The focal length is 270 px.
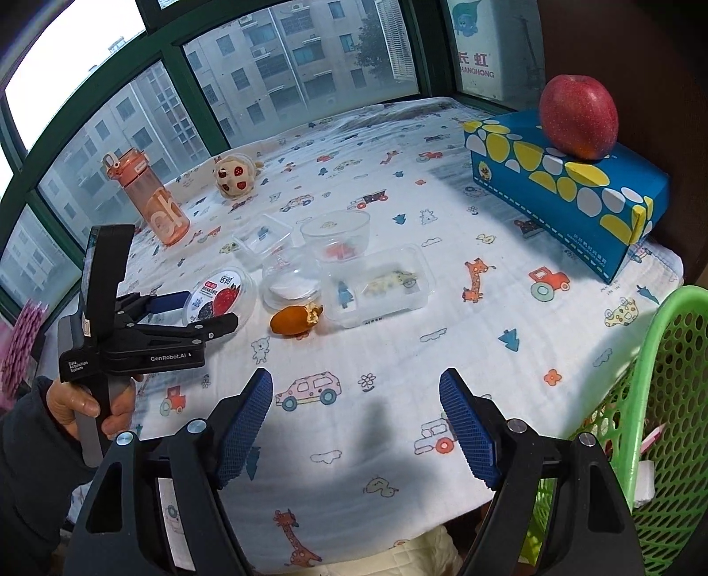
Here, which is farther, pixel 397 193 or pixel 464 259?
pixel 397 193

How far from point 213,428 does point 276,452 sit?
123 mm

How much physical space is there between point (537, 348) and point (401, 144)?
16.45 inches

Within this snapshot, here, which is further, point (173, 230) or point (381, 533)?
point (173, 230)

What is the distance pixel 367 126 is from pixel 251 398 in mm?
631

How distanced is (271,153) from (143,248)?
386 millimetres

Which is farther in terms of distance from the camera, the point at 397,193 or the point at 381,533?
the point at 397,193

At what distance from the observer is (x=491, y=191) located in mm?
284

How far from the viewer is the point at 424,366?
187mm

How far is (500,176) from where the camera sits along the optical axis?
0.814ft

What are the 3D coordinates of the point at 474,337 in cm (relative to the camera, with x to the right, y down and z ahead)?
(9.0, 2.6, 18.8)

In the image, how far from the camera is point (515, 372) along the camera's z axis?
160 millimetres

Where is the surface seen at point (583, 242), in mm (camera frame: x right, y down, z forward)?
(212, -55, 179)

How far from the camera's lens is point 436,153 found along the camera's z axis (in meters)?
0.377

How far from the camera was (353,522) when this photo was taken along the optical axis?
5.14 inches

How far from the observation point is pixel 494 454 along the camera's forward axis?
0.209 feet

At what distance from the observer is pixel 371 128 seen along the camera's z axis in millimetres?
522
